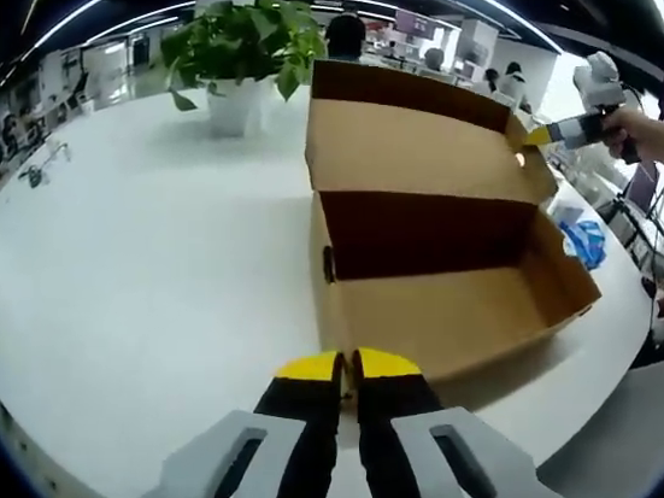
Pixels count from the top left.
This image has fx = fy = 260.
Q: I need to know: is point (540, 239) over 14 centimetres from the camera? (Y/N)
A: Y
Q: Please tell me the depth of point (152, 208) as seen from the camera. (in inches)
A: About 11.6 inches from the camera.
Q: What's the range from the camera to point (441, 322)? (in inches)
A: It's about 9.0 inches away.
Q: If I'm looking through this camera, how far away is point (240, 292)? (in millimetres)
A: Roughly 232 millimetres.
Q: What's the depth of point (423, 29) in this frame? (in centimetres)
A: Its depth is about 217.2 centimetres.
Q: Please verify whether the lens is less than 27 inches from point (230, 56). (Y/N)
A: Y
